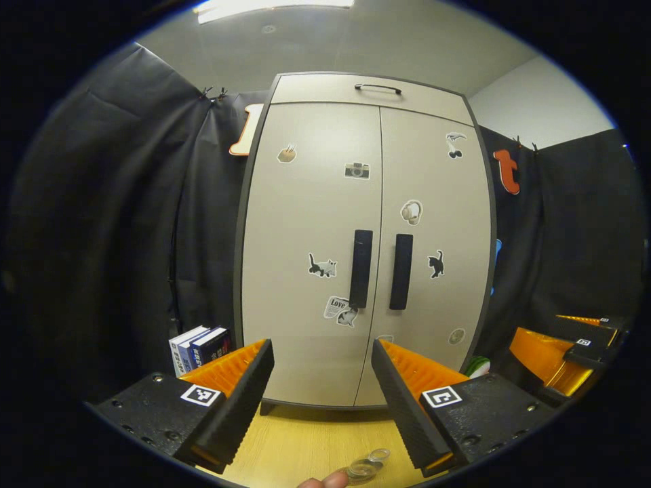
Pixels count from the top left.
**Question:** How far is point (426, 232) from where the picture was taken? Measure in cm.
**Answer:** around 34 centimetres

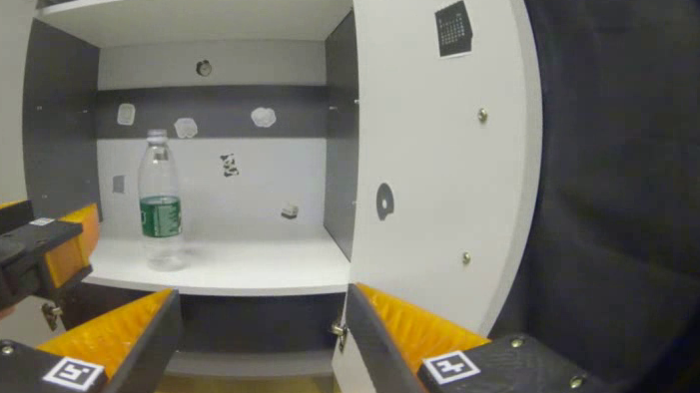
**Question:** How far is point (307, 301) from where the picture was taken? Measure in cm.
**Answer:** around 72 centimetres

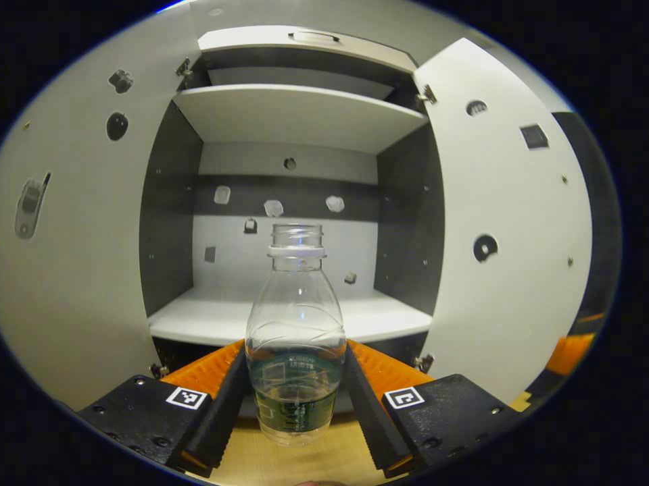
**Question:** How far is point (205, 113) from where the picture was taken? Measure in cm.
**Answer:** around 31 centimetres

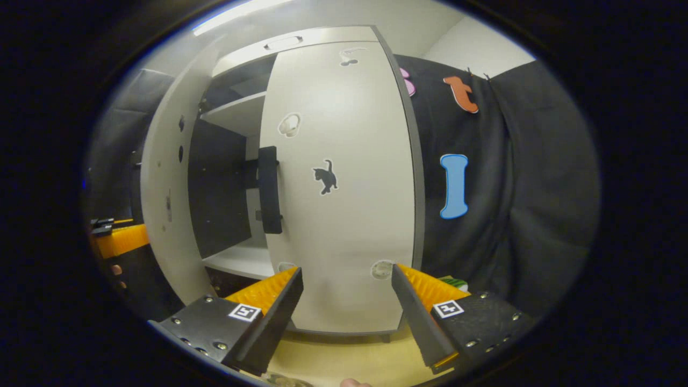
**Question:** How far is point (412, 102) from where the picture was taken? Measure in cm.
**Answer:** around 58 centimetres

